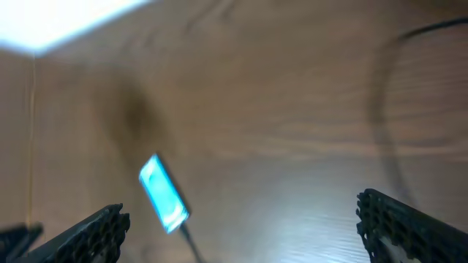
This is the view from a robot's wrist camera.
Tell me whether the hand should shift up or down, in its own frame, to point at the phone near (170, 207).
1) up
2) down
2) down
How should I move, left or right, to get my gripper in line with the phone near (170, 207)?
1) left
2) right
1) left
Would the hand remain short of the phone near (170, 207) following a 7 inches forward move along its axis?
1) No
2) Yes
2) Yes
